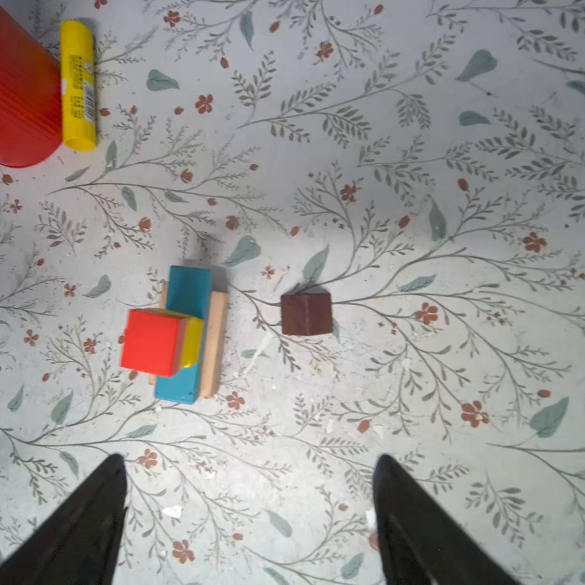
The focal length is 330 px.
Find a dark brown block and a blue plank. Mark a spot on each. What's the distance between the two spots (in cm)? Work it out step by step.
Dark brown block: pixel (304, 309), depth: about 24.5 cm
Blue plank: pixel (190, 281), depth: about 23.3 cm
Offset in the image plane: about 8.5 cm
Depth offset = 24.5 - 23.3 = 1.2 cm
Total distance = sqrt(offset in the image plane^2 + depth offset^2) = sqrt(8.5^2 + 1.2^2) = 8.6 cm
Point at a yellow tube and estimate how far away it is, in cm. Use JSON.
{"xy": [80, 137], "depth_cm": 27.6}
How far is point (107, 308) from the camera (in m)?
0.288
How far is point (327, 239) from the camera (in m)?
0.264
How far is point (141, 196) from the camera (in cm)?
28.8
